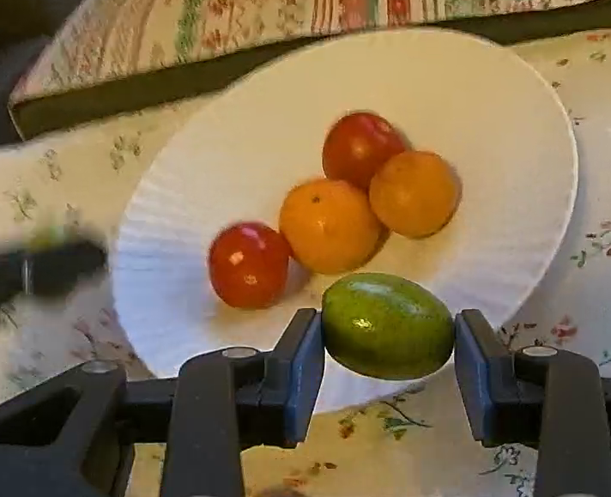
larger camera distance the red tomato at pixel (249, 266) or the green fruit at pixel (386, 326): the red tomato
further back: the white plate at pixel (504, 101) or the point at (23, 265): the white plate at pixel (504, 101)
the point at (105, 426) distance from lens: 82 millimetres
